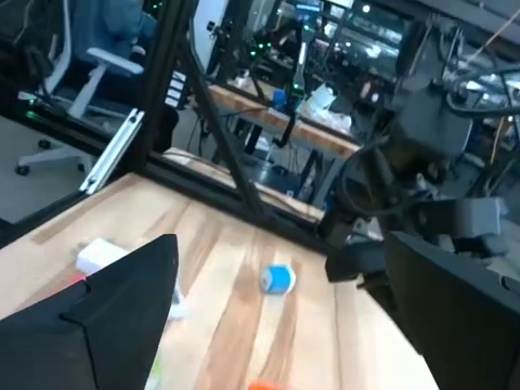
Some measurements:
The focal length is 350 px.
Please state the horizontal and vertical adjustment that aligns the gripper's axis with the white charger.
A: right: 17.3 cm and up: 13.4 cm B: right: 17.3 cm and down: 13.4 cm C: left: 17.3 cm and up: 13.4 cm D: left: 17.3 cm and down: 13.4 cm
=> D
How far forward until the jaws are level with the white charger?
A: 46.0 cm B: 32.1 cm C: 22.3 cm
=> C
